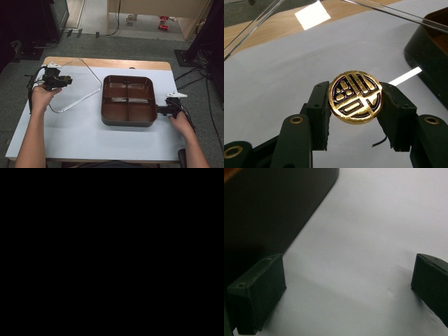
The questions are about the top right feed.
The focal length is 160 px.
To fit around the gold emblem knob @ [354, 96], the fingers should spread 3.1 cm.
